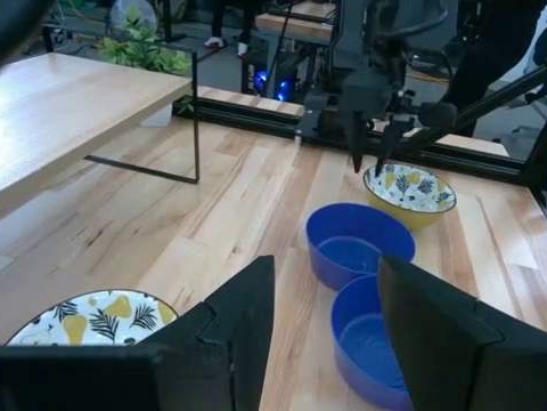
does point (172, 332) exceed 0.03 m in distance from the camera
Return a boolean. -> True
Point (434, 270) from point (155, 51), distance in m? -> 0.474 m
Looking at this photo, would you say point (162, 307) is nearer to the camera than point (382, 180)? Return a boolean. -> True
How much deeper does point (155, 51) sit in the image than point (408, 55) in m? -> 0.166 m
